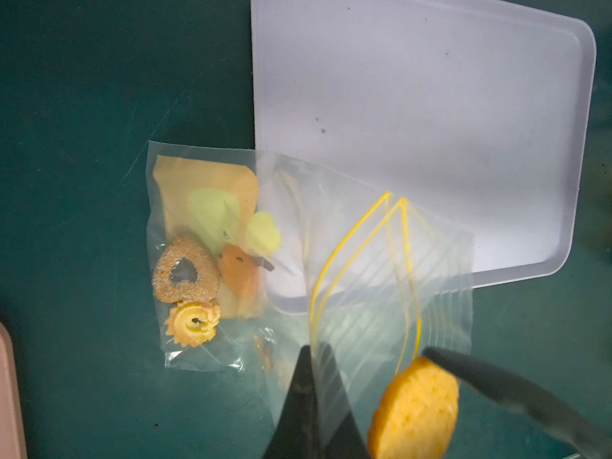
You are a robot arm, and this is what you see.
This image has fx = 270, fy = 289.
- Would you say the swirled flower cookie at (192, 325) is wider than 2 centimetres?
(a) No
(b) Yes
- (b) Yes
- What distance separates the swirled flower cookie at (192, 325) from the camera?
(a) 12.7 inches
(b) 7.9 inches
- (b) 7.9 inches
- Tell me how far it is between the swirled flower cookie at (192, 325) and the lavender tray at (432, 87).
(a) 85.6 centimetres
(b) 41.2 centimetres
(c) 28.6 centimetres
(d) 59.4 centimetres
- (c) 28.6 centimetres
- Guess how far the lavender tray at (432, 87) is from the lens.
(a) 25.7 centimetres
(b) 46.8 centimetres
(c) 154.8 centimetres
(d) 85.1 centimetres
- (a) 25.7 centimetres
